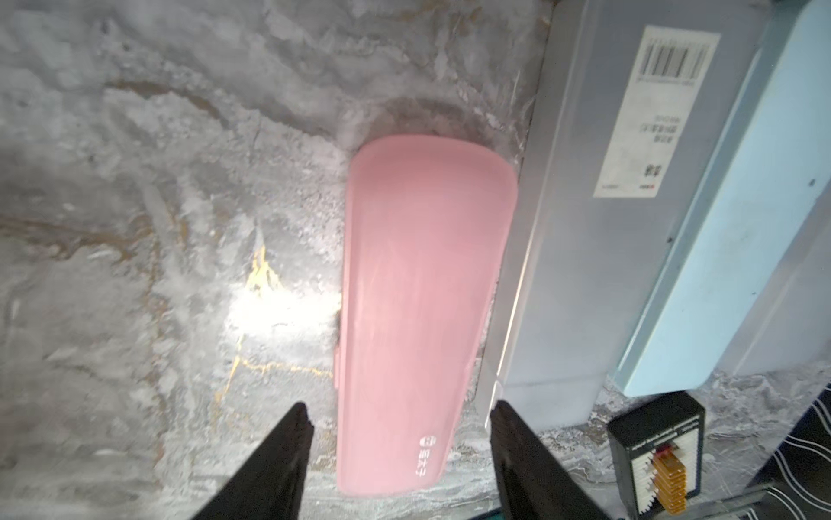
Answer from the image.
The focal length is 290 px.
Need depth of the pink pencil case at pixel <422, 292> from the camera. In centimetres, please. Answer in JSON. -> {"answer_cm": 13.3}
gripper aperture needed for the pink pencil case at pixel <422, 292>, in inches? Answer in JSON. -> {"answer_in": 2.9}
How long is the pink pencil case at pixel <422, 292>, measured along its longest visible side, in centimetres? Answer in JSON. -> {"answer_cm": 21.8}
